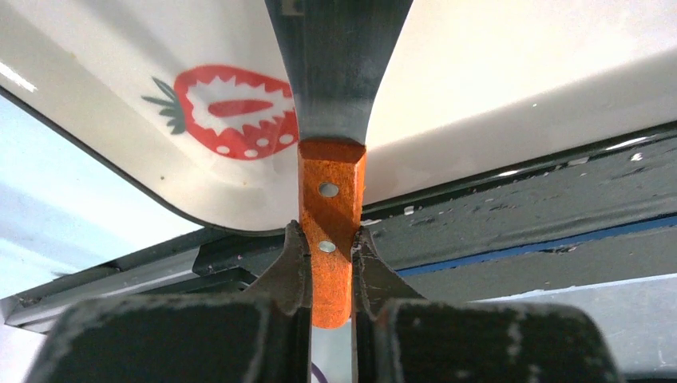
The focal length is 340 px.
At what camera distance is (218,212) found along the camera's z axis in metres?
0.167

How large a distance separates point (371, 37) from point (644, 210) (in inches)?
6.27

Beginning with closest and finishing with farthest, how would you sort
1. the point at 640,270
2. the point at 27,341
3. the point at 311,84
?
1. the point at 311,84
2. the point at 640,270
3. the point at 27,341

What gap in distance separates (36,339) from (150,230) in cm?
40.8

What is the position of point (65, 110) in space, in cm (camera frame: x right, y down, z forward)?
(-10.4, -3.1, 12.8)

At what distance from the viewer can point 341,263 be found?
0.101 metres

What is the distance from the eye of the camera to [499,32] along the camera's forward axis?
4.01 inches

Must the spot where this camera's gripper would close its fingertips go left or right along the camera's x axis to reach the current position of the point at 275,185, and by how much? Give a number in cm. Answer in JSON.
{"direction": "left", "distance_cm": 3.0}

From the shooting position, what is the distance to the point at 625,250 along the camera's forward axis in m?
0.181

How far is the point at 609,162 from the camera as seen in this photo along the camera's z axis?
139 millimetres

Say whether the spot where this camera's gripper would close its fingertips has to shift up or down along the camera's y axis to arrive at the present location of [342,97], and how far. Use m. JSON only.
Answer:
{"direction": "up", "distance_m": 0.048}

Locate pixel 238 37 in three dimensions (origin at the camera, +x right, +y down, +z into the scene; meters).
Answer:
(-0.033, -0.050, 0.110)

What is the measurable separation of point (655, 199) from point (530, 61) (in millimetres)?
104

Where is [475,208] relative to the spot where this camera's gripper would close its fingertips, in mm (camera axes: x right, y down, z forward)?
(68, -11, 21)

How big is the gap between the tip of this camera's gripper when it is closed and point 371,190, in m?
0.030

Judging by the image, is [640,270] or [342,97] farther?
[640,270]

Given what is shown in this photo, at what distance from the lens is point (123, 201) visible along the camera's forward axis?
0.195 m

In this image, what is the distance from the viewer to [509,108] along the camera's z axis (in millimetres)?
122

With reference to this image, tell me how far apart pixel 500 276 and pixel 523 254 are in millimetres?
29

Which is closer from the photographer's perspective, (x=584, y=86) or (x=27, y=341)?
(x=584, y=86)

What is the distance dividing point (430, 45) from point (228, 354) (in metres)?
0.104

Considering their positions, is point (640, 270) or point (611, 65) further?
point (640, 270)

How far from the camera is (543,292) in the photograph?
0.228 m

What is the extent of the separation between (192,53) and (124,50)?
2.4 cm

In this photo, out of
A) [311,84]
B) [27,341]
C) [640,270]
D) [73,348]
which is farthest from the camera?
[27,341]

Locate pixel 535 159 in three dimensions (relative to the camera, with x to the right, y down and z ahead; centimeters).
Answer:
(8.1, -1.4, 14.2)

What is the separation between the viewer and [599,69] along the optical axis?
4.25 inches
